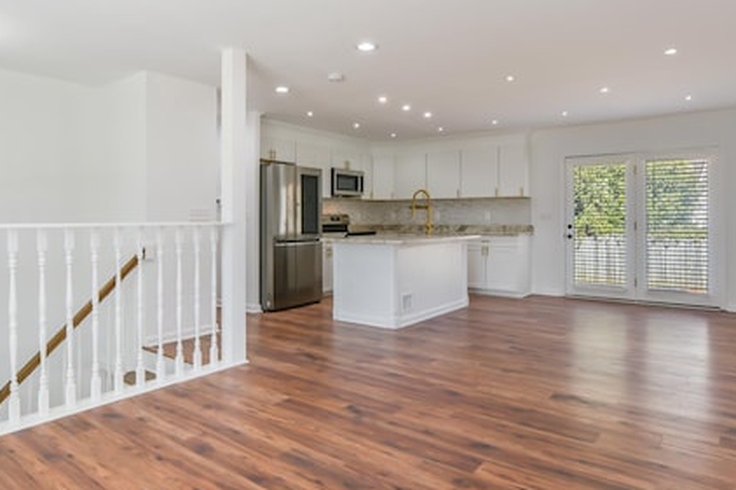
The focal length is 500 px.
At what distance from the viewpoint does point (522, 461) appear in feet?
7.78

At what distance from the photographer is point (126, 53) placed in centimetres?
384

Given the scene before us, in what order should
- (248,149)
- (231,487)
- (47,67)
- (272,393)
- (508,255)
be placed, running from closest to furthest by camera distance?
(231,487)
(272,393)
(47,67)
(248,149)
(508,255)

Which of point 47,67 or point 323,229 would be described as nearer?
point 47,67

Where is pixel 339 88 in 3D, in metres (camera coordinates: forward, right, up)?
(4.84, -0.29, 1.55)

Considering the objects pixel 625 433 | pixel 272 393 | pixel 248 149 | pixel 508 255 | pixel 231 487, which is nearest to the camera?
pixel 231 487

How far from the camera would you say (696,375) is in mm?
3652

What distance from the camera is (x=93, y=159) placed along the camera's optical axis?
4.88 m

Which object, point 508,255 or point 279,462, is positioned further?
point 508,255

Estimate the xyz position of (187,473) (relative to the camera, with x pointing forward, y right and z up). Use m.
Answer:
(2.25, -0.80, -1.00)

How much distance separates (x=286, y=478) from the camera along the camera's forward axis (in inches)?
87.0

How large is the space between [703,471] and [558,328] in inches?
114

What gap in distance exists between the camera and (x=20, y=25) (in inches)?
127

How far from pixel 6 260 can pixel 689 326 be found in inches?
256

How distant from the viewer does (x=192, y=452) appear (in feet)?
8.03

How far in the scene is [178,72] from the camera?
4434 mm

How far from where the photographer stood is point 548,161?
7.22 metres

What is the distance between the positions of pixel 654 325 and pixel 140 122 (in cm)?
544

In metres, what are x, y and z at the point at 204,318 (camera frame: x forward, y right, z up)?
(4.98, -1.62, -0.72)

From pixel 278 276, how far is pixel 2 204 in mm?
2865

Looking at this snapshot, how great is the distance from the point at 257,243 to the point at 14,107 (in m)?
2.81

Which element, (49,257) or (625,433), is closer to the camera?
(625,433)

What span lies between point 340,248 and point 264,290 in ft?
3.95
